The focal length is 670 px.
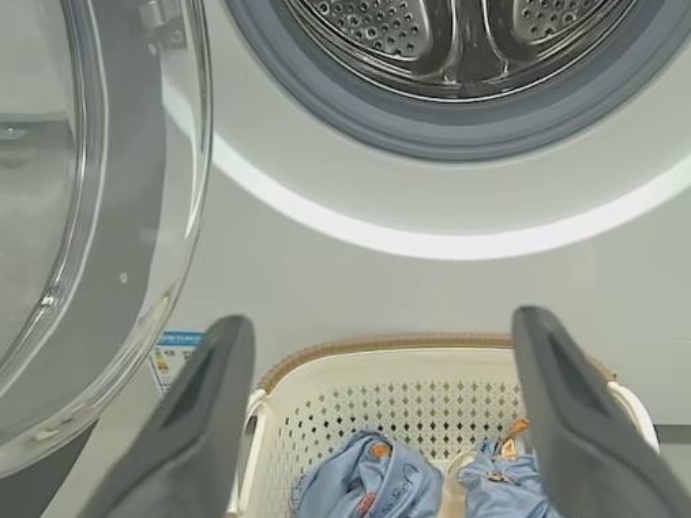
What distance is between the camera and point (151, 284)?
0.968 ft

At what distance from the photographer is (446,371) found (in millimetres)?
574

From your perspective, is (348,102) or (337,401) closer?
(348,102)

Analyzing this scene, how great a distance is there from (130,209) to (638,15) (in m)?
0.345

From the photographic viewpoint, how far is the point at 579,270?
20.31 inches

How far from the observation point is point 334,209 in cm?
53.0

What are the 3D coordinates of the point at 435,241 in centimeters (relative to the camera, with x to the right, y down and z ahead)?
(7.3, -1.3, 52.9)

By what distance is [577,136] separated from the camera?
0.475 metres

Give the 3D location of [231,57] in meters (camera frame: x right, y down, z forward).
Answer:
(-0.080, -0.143, 0.475)

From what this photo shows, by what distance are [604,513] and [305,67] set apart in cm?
43.1

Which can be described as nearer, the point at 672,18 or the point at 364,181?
the point at 672,18

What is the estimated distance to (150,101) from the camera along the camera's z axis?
0.322 meters

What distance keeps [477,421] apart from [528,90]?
293mm

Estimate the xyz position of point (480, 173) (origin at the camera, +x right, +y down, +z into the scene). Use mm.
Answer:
(103, -64, 499)

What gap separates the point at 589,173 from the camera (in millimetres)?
488

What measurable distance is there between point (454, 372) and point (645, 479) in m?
0.503

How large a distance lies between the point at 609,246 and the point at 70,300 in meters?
0.386

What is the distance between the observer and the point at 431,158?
0.497 meters

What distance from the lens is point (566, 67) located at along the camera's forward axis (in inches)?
18.18

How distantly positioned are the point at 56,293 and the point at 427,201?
0.999ft

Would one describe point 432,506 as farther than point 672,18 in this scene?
Yes
